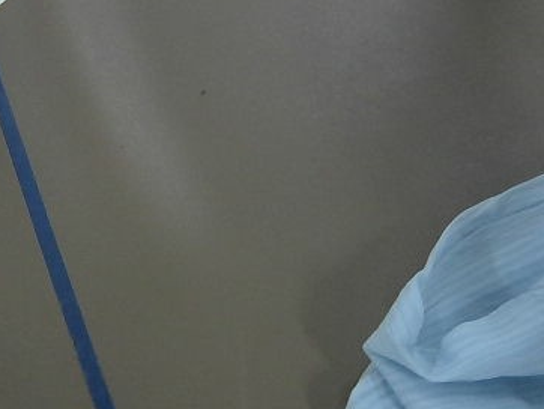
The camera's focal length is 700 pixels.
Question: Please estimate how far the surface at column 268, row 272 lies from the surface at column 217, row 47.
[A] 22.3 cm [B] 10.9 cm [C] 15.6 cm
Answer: C

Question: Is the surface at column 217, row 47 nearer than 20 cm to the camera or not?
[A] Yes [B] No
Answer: B

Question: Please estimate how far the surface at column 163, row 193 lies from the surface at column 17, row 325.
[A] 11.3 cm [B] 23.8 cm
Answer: A

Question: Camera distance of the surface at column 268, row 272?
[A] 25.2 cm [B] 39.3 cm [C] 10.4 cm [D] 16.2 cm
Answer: B

